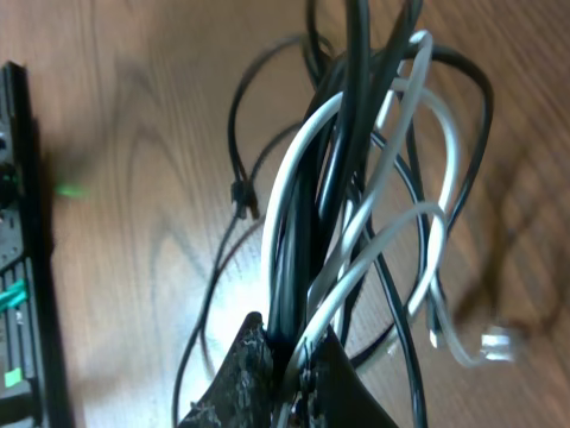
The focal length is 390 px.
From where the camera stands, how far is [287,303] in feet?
0.279

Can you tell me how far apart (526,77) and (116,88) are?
399 mm

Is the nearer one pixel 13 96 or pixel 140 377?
pixel 140 377

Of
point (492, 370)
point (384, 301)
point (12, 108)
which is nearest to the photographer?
point (492, 370)

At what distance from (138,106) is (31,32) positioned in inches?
11.68

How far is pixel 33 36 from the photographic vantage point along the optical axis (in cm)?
54.6

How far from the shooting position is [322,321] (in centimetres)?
8.4

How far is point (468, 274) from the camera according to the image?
9.53 inches

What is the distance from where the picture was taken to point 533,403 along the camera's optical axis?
0.215 meters

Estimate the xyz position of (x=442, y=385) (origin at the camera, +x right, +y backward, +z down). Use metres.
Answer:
(0.096, -0.236, 0.105)

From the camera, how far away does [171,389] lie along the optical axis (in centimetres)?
32.3

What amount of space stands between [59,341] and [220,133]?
10.85 inches

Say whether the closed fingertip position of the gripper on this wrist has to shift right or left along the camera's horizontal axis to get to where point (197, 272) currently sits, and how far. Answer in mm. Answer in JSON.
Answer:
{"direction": "left", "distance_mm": 74}

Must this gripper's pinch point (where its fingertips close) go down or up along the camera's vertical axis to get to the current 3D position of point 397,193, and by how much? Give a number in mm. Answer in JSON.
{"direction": "up", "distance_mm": 49}

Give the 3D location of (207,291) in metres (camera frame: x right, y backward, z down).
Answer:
(-0.066, -0.326, 0.066)

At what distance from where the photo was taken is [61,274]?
41.6 centimetres

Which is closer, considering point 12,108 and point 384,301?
point 384,301

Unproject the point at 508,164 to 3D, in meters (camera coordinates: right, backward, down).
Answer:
(0.141, -0.244, -0.031)

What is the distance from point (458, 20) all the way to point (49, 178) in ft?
1.512

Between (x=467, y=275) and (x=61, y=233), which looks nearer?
(x=467, y=275)

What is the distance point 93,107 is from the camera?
0.448m

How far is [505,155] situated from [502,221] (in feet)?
0.141

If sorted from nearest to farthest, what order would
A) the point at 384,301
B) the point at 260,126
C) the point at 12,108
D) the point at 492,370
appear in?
the point at 492,370, the point at 384,301, the point at 260,126, the point at 12,108

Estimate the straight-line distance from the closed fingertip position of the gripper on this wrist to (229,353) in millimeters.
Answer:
24

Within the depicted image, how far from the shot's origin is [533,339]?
0.221 meters

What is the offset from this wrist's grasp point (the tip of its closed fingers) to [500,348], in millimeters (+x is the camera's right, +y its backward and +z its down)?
(128, -132, 45)

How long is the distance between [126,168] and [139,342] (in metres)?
0.178
